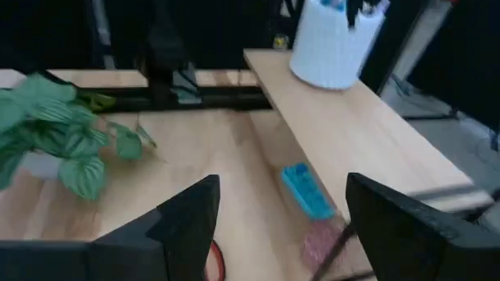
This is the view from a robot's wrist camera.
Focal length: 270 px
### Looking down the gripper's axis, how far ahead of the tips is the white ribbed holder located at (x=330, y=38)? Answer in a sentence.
Counting only the direction the gripper points, the white ribbed holder is ahead of the jaw tips by 32.6 centimetres.

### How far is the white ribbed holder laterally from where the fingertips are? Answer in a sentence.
Measured sideways from the fingers, the position of the white ribbed holder is 9.7 centimetres to the right.

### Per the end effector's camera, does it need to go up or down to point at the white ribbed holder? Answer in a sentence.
For pointing at the white ribbed holder, the required shift in the wrist image is up.

